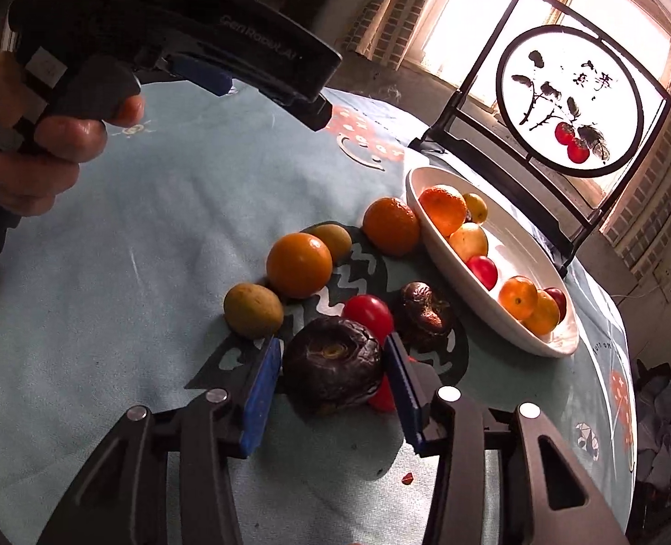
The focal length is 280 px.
### Estimate depth: the large dark wrinkled fruit at (332, 365). Answer in a sentence.
Along the camera's viewing axis, the large dark wrinkled fruit at (332, 365) is 4.1 inches out.

### Depth estimate for the white oval bowl at (538, 265), please. Answer in a sentence.
The camera is separated from the white oval bowl at (538, 265) by 12.1 inches.

### How far off is the yellow-green fruit at (254, 311) from whoever took this picture? Answer in a sentence.
Relative to the camera, the yellow-green fruit at (254, 311) sits at a depth of 4.7 inches.

### The surface at (464, 239) and the surface at (161, 235): which one is nearer to the camera? Answer in a sentence.
Measured from the camera, the closer of the surface at (464, 239) and the surface at (161, 235) is the surface at (161, 235).

### In terms of distance to the camera, which is greater: the surface at (412, 142) or the surface at (279, 357)? Answer in a sentence.
Of the surface at (412, 142) and the surface at (279, 357), the one sitting further away is the surface at (412, 142).

